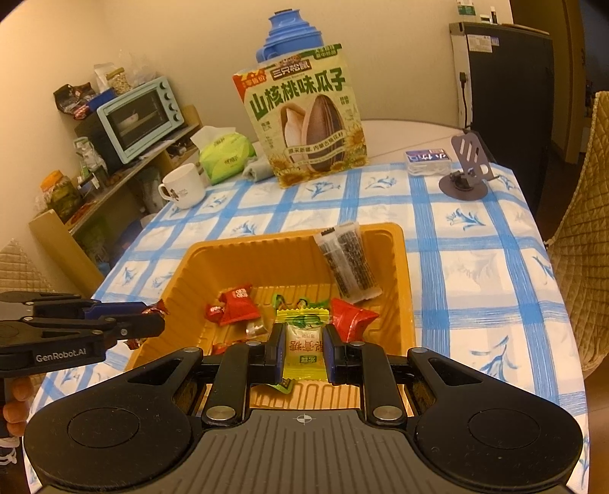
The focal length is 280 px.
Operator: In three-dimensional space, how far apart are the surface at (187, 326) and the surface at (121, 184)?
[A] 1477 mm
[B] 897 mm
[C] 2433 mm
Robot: B
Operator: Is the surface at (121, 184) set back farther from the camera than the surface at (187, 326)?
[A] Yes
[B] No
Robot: A
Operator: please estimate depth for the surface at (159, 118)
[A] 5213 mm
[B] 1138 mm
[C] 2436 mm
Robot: B
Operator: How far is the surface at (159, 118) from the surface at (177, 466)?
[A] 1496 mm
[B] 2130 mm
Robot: A
